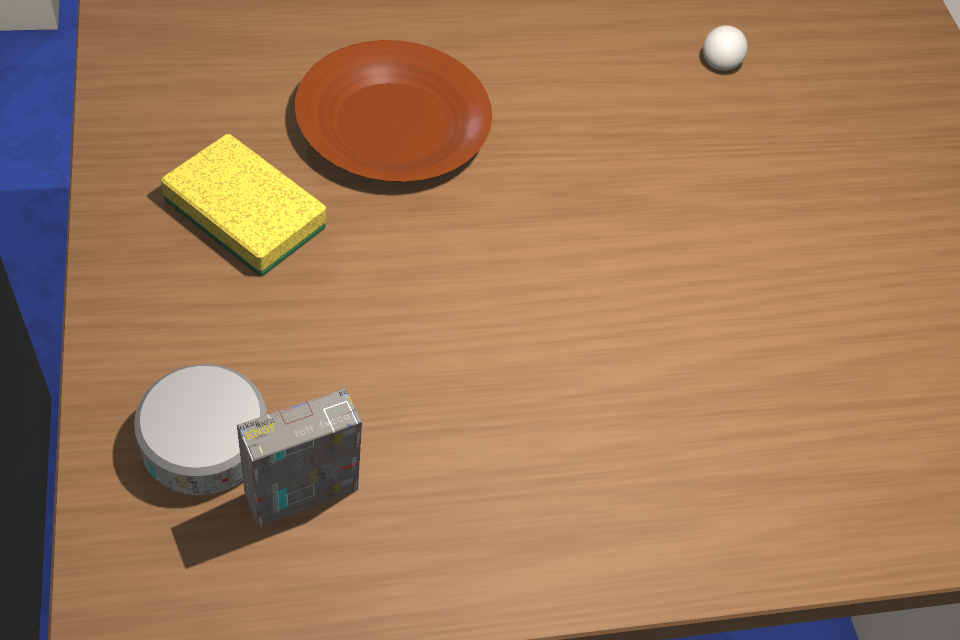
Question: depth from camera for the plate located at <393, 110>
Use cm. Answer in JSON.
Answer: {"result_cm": 98.5}

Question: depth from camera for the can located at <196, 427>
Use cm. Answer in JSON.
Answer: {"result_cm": 75.7}

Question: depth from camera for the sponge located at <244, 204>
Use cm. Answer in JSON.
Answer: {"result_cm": 88.1}

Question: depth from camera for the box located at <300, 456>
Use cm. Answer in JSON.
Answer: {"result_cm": 70.8}

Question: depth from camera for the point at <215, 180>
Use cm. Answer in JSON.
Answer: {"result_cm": 89.1}

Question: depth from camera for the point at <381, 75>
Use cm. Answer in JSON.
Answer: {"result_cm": 100.3}

